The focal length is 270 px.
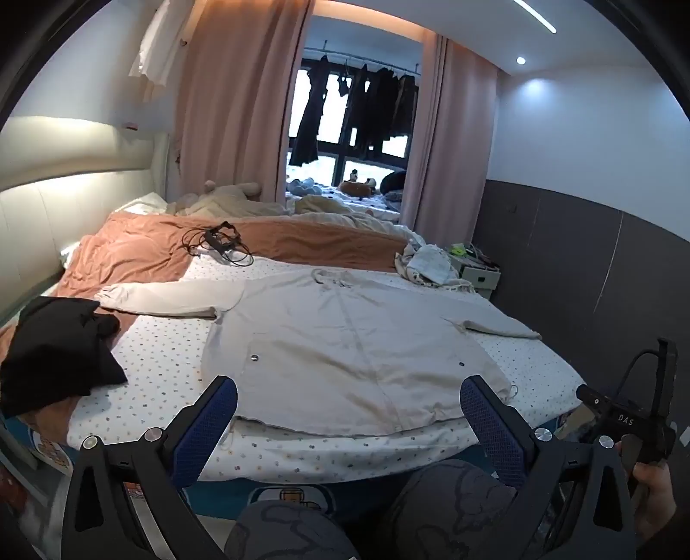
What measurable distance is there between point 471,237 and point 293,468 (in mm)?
2403

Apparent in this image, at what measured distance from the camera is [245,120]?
4.849 feet

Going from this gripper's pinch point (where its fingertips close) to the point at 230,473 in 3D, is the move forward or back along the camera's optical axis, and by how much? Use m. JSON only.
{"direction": "forward", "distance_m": 0.153}

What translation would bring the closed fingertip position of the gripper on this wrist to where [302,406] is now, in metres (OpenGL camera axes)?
(-0.075, -0.144, -0.279)

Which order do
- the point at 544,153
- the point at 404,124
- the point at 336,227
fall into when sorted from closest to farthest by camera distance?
the point at 336,227
the point at 544,153
the point at 404,124

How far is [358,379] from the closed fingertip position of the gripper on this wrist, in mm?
388

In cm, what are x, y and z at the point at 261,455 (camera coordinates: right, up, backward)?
(-12.1, -22.4, -31.5)

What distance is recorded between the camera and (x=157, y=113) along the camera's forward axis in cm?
116.6

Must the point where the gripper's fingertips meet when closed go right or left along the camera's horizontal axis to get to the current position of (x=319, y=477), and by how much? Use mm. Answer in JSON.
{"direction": "left", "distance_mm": 41}

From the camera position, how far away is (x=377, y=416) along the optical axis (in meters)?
0.41

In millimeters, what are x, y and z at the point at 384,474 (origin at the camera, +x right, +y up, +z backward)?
(60, -289, -363)

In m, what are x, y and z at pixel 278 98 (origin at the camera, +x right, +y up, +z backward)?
(-0.473, 1.382, -1.399)

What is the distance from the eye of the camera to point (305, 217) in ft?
4.03

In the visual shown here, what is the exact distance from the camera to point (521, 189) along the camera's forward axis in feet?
5.49

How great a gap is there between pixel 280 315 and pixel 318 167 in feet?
7.99

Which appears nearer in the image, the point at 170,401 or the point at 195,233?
the point at 170,401

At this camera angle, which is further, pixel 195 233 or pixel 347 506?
pixel 195 233

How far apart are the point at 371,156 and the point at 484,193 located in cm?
123.2

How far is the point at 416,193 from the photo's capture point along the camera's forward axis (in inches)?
74.18

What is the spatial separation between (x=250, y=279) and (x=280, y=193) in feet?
3.63

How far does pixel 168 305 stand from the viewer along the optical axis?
2.044ft

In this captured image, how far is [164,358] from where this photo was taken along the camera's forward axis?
43.7 cm

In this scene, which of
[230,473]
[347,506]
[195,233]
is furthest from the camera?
[195,233]

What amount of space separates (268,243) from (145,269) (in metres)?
0.53

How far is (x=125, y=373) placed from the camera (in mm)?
358

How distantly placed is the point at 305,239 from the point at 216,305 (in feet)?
1.90

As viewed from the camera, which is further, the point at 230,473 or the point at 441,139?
the point at 441,139
